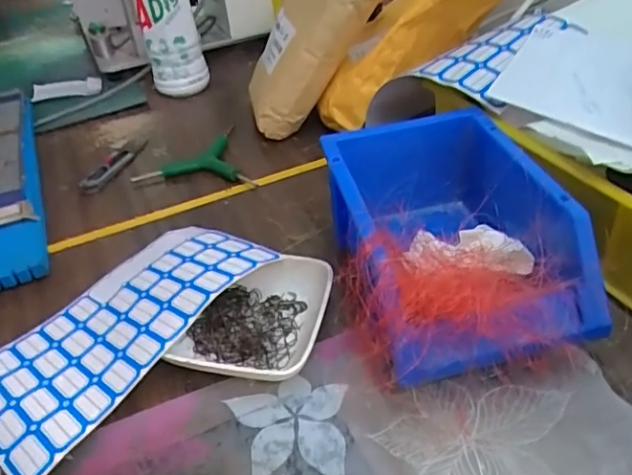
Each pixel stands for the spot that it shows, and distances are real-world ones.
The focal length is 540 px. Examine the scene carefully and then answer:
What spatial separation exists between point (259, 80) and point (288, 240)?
0.745 ft

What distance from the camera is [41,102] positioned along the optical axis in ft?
2.298

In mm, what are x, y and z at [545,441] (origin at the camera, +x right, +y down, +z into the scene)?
(119, 105, 281)

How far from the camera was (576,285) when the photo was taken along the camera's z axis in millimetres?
289

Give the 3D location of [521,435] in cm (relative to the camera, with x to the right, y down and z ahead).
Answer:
(10.8, 10.3, 28.4)

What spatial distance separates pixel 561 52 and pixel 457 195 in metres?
0.129

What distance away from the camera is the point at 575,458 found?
0.273 metres

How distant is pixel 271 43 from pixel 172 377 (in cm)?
36.4

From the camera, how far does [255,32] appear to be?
75.1 cm

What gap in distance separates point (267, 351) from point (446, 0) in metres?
0.345

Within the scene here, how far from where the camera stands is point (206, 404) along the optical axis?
31.4cm

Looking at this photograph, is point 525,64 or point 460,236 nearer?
point 460,236

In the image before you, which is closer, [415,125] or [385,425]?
[385,425]

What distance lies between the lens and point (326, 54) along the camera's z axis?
1.661 ft

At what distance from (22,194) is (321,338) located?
12.17 inches

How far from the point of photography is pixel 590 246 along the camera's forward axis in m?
0.291

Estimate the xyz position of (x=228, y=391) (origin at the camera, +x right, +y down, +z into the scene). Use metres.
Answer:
(-0.052, 0.091, 0.320)

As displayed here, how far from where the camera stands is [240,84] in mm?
680

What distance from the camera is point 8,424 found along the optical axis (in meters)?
0.307

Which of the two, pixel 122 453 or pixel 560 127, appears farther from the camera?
pixel 560 127

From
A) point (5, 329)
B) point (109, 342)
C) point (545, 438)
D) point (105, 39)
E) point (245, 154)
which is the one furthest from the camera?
point (105, 39)

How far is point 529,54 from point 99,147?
424 mm

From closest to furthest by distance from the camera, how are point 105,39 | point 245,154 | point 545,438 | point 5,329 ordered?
1. point 545,438
2. point 5,329
3. point 245,154
4. point 105,39
